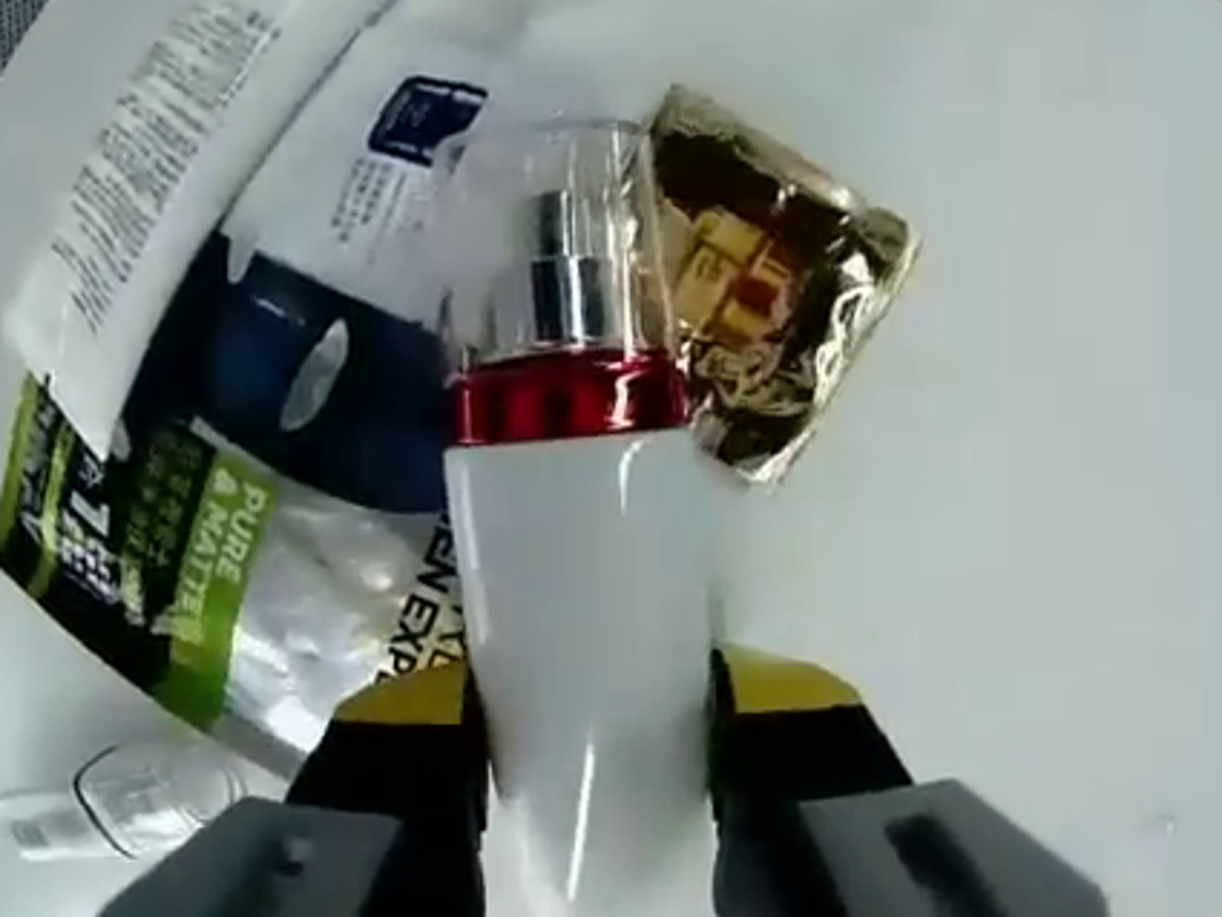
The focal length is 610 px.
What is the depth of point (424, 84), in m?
0.121
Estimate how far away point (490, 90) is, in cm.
12.2
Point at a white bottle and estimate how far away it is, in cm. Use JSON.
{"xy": [579, 492], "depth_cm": 8.5}
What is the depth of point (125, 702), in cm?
11.4
